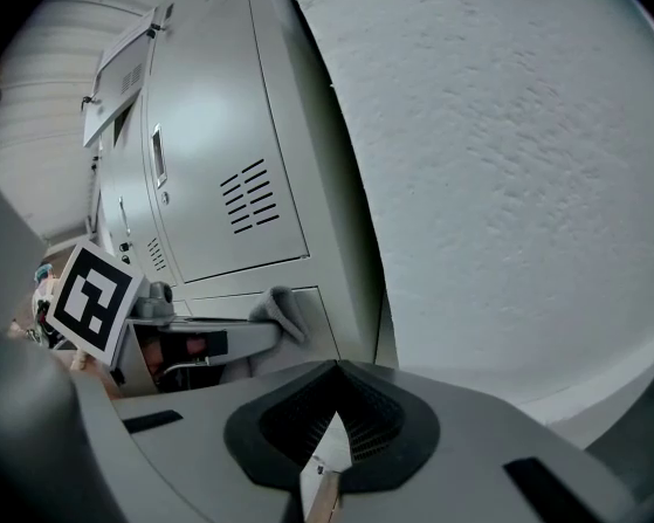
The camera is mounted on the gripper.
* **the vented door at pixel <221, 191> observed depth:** 17.8 cm
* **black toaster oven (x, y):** No black toaster oven in this image
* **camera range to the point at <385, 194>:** 8.3 cm
